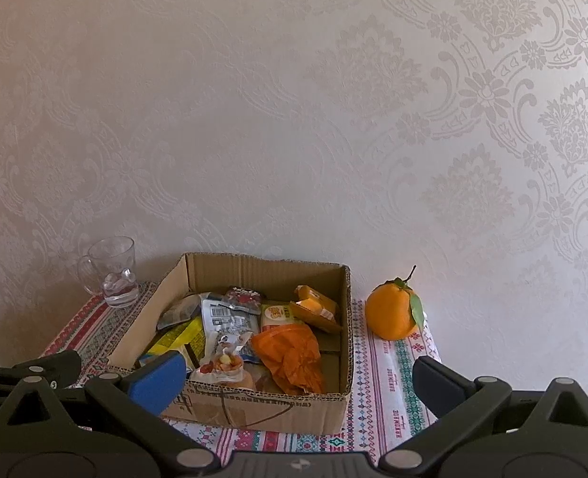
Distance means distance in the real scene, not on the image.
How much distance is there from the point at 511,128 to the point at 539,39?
0.531 feet

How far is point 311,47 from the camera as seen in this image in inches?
16.86

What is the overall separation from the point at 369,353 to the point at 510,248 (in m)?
0.30

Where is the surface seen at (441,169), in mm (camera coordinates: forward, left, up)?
(474, -211, 104)

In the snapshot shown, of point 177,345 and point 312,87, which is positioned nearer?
point 177,345

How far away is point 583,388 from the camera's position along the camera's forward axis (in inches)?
24.17

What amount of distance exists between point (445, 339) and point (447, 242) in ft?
0.63

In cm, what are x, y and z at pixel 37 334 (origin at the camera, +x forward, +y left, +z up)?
(68.0, 63.6, -21.7)

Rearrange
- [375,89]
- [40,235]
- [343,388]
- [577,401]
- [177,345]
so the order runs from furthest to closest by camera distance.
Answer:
[40,235] → [375,89] → [177,345] → [343,388] → [577,401]

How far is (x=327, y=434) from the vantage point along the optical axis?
331mm

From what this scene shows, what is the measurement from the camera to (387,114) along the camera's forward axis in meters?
0.45

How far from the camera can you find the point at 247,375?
0.37 metres

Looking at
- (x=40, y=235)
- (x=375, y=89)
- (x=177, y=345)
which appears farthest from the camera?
(x=40, y=235)

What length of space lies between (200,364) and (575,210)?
0.63 m

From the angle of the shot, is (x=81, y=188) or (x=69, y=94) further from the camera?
(x=81, y=188)

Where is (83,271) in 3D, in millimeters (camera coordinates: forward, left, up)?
(594, 407, -55)

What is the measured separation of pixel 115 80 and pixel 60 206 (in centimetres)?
25.4

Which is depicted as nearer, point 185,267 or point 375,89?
point 375,89

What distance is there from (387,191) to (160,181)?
34.2 cm

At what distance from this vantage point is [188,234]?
1.793ft

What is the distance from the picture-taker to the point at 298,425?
0.32m

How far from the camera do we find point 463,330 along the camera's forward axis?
1.879 ft

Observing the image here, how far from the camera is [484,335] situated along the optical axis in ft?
1.88
